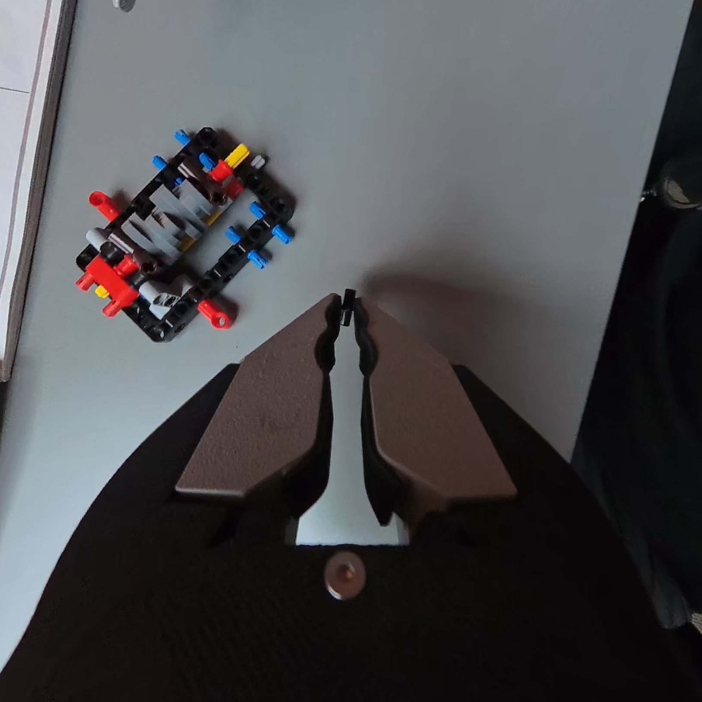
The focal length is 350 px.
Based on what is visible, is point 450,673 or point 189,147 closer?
point 450,673

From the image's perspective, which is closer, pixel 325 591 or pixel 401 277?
pixel 325 591

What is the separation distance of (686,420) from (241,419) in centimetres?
22.6

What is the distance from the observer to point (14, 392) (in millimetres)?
173

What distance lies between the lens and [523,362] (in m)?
0.162

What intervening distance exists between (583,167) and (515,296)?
0.066 metres

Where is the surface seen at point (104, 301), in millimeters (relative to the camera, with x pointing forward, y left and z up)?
(169, 121, 25)

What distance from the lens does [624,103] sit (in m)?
0.152

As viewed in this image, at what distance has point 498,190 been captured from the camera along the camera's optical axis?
157mm

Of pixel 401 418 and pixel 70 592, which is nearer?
pixel 70 592

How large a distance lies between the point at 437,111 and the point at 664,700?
0.189 metres

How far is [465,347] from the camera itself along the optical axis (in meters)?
0.163

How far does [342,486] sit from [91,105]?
8.68 inches

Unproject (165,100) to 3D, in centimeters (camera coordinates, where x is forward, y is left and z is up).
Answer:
(16.0, 8.9, 12.1)

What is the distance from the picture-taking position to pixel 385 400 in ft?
0.281

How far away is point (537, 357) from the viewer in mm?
161

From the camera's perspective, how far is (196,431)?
77 mm

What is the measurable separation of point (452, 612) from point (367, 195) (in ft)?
0.509

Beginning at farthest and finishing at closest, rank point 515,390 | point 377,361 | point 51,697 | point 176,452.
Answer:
point 515,390 → point 377,361 → point 176,452 → point 51,697

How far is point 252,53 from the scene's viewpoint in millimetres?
157

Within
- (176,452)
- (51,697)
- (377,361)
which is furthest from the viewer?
(377,361)

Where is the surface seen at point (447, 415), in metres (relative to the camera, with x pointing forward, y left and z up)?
(0.082, -0.022, -0.014)

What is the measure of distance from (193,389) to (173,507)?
11.5 centimetres
